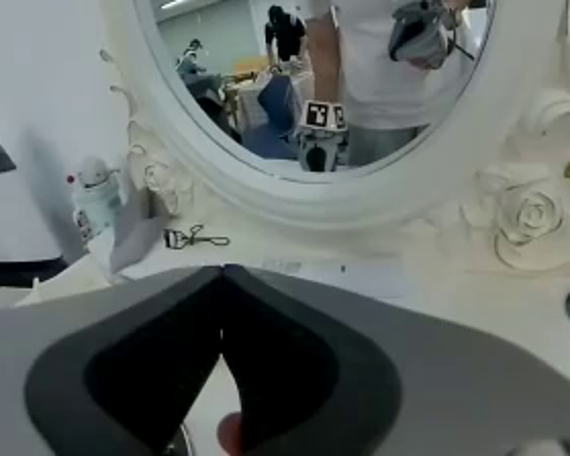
Can you tell me which is farther away, the surface at (393, 174) or the surface at (164, 201)?
The surface at (164, 201)
What depth would a depth sensor at the camera report for the surface at (485, 66) (mm)?
232 millimetres
Depth reading at the surface at (331, 213) (mm)?
372 millimetres
Find the distance between the surface at (366, 203) and the camera. (Unit: mm)
349 millimetres
Could you estimate how far the surface at (166, 101) is from the camera (mm)?
396 millimetres
I need the actual distance from the surface at (101, 5) to the surface at (166, 101), not the on-screen one. (Unit: mm)
186 millimetres
